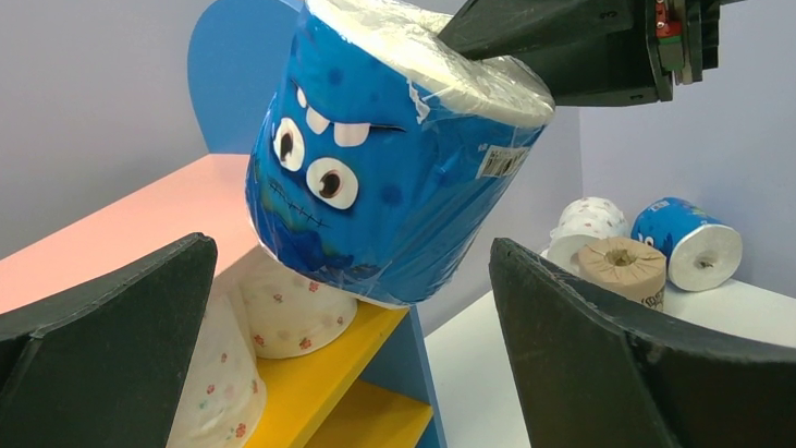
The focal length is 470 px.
Measured across, the blue-and-white plastic-wrapped paper towel roll seen at [404, 125] comes to 0.099m.
